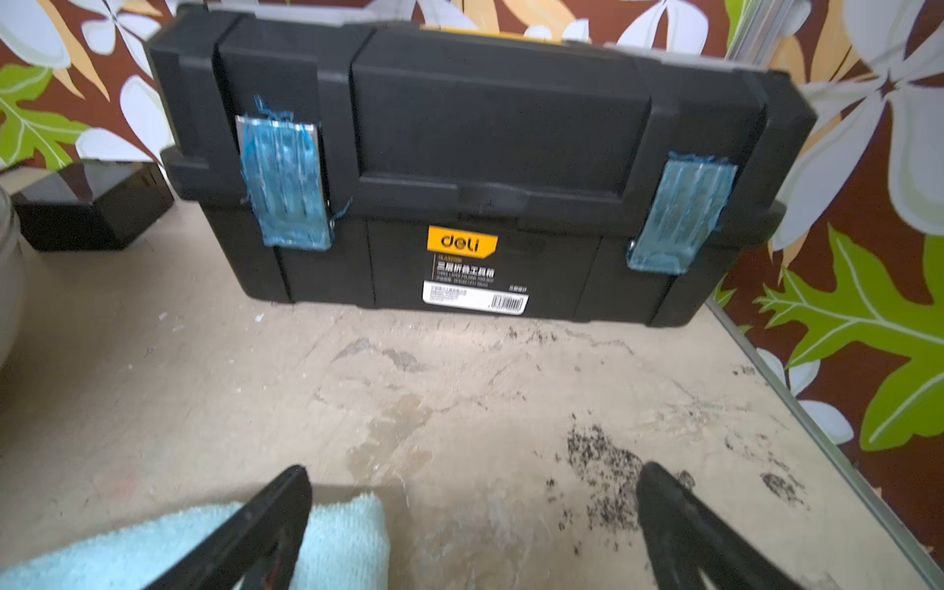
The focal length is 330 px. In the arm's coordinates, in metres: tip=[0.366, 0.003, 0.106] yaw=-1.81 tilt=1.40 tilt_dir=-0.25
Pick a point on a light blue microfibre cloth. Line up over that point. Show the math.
Light blue microfibre cloth: at (346, 536)
Where the gripper would land: below the image
Gap right in the image ≈ -0.048 m
Gap up in the image ≈ 0.011 m
Image right, in the arm's axes = (cos(yaw), sin(yaw)) = (cos(-1.81), sin(-1.81)) = (-0.237, -0.972)
Image up, in the arm's axes = (-sin(yaw), cos(yaw)) = (0.972, -0.237)
Move = gap right × image right + gap up × image up = -0.048 × (-0.237, -0.972) + 0.011 × (0.972, -0.237) = (0.022, 0.044) m
Goal = tip + move = (0.366, 0.003) + (0.022, 0.044) = (0.388, 0.047) m
Length of the move = √(0.022² + 0.044²) = 0.049 m
Lined up already (within 0.02 m)? 0.049 ≥ 0.02, so no
